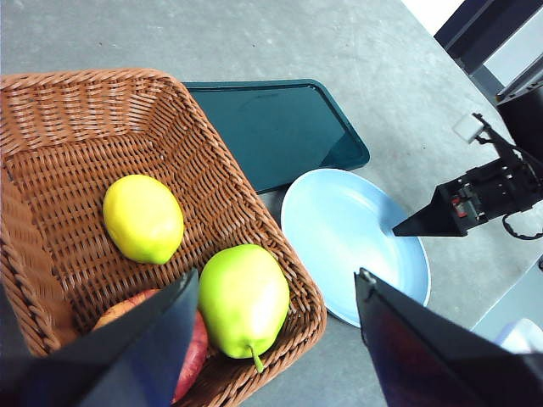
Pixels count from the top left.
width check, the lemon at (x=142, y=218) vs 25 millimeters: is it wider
Yes.

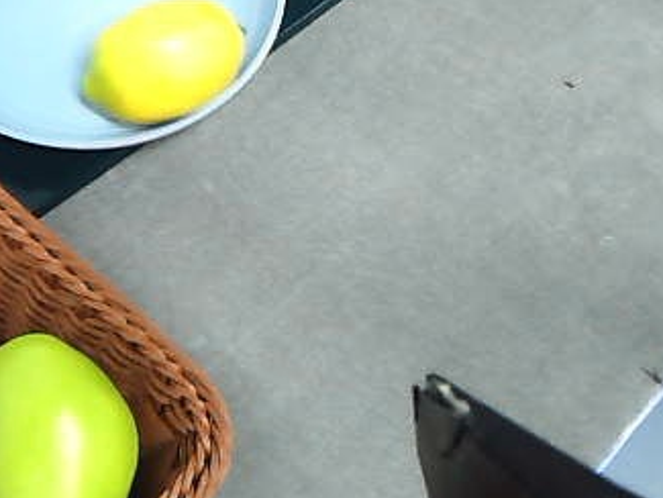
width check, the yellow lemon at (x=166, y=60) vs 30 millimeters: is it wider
Yes.

